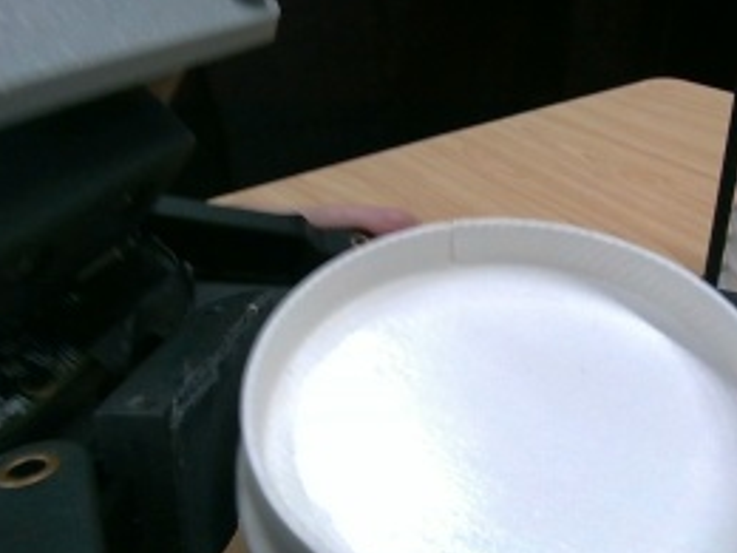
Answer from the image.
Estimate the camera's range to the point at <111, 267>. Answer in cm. 10.8 centimetres
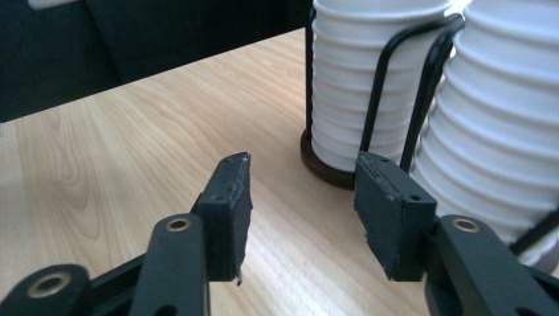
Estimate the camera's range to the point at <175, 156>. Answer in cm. 28.3 centimetres
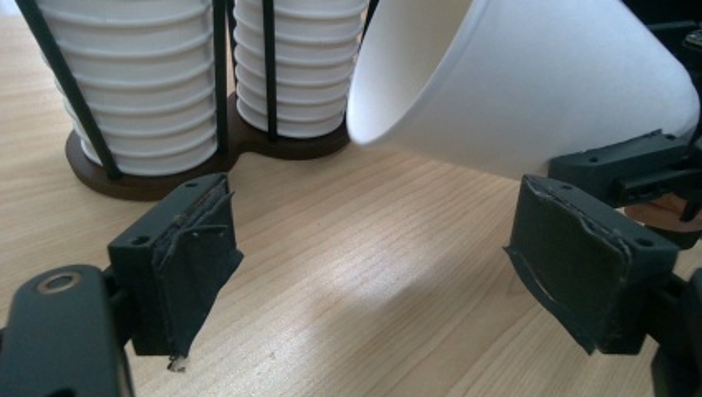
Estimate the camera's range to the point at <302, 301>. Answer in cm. 18.6 centimetres
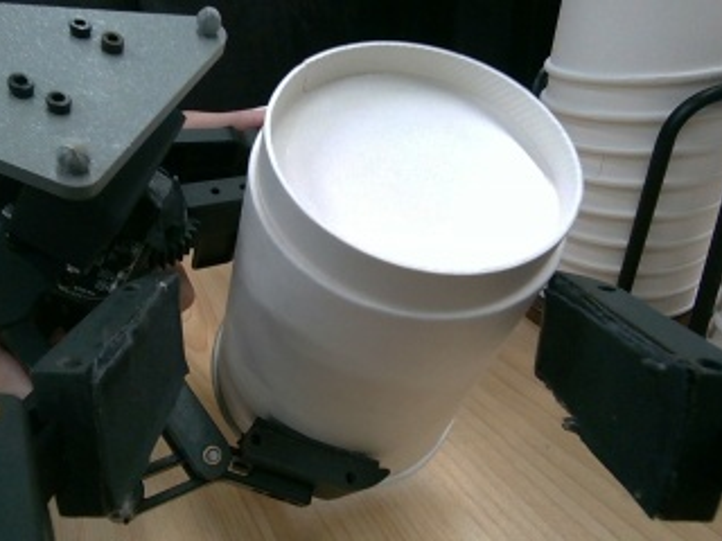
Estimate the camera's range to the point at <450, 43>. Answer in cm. 135.4 centimetres
